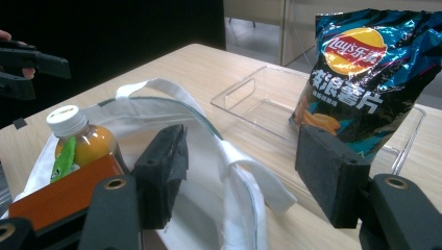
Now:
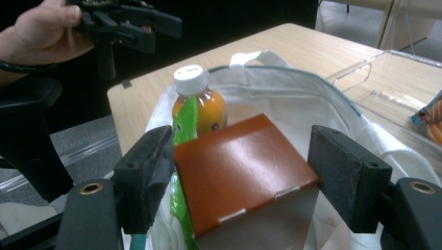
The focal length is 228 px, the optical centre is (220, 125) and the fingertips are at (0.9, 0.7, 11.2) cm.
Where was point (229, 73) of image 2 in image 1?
[118, 105]
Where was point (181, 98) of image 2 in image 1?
[62, 140]
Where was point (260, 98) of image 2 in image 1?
[153, 124]
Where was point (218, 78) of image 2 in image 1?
[110, 110]
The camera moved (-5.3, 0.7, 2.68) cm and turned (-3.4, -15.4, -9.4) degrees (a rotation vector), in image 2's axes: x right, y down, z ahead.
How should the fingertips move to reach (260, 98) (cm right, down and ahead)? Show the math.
Same point in image 1: (153, 124)
Lens distortion: small
Corrected for the turn = (153, 124) rotated by (3.4, 15.4, 9.4) degrees = (218, 105)
Shift in x = 218 - 260 = -42 px
Pixels from centre = 218 - 220 = -2 px
Depth = (focal length * move right - pixels from centre * move ahead) / shift = (228 * (-5.3) - (-2) * 2.68) / (-42) = (-1208.4 - (-5.36)) / (-42) = -1203.04 / (-42) = 28.6 cm
Right of the camera = (x - centre x) * depth / focal length = (260 - 220) * 28.6 / 228 = 5.0 cm
Down from the camera = (y - centre y) * depth / focal length = (98 - 125) * 28.6 / 228 = -3.4 cm
Offset = (right, down, depth) - fingertips = (5.0, -3.4, 28.6) - (0.9, 0.7, 11.2) = (4.1, -4.1, 17.4) cm
Between the fingers? no
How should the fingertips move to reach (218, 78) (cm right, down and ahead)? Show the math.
Same point in image 1: (110, 110)
Lens distortion: small
Corrected for the turn = (110, 110) rotated by (3.4, 15.4, 9.4) degrees = (182, 86)
Shift in x = 182 - 218 = -36 px
Pixels from centre = 182 - 220 = -38 px
Depth = (focal length * move right - pixels from centre * move ahead) / shift = (228 * (-5.3) - (-38) * 2.68) / (-36) = (-1208.4 - (-101.84)) / (-36) = -1106.56 / (-36) = 30.7 cm
Right of the camera = (x - centre x) * depth / focal length = (218 - 220) * 30.7 / 228 = -0.3 cm
Down from the camera = (y - centre y) * depth / focal length = (78 - 125) * 30.7 / 228 = -6.3 cm
Offset = (right, down, depth) - fingertips = (-0.3, -6.3, 30.7) - (0.9, 0.7, 11.2) = (-1.2, -7.0, 19.5) cm
Between the fingers? no
